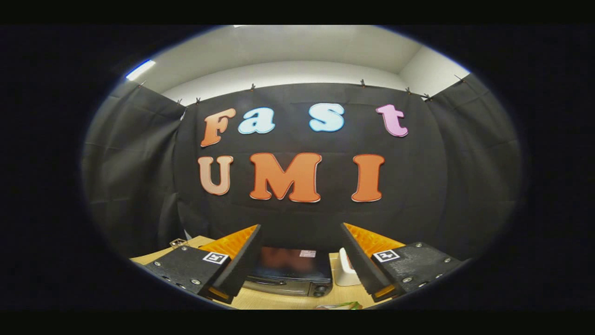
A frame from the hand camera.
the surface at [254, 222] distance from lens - 38in.
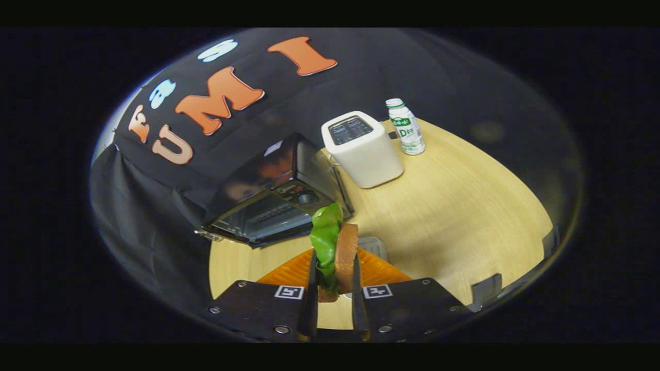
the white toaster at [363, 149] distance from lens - 12in.
